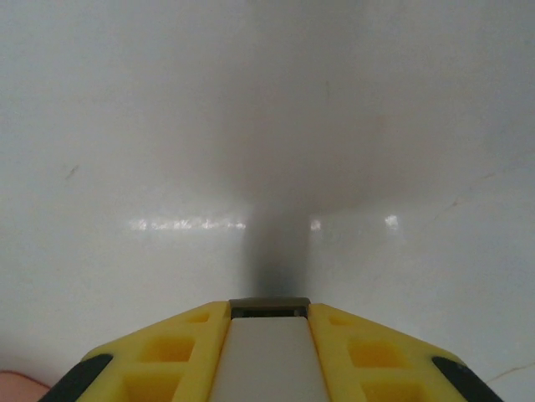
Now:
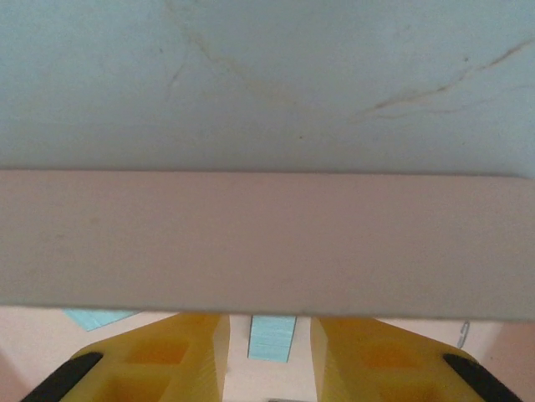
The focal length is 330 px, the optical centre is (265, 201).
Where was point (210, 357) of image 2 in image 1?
on the gripper
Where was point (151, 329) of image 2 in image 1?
on the gripper
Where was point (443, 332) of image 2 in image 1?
out of view
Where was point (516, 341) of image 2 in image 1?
out of view
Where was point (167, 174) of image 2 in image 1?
out of view
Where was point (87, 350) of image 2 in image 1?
on the gripper
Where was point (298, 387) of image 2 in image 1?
out of view
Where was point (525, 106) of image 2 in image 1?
out of view
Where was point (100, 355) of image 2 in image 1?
on the gripper
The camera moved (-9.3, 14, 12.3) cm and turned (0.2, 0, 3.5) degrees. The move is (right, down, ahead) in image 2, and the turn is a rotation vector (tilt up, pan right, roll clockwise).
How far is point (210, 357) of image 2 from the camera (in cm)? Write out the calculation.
Match in image 1: it moves with the camera, so can't triangulate
Estimated depth ≈ 6.9 cm
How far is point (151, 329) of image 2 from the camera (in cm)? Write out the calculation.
Match in image 1: it moves with the camera, so can't triangulate
Estimated depth ≈ 7.3 cm
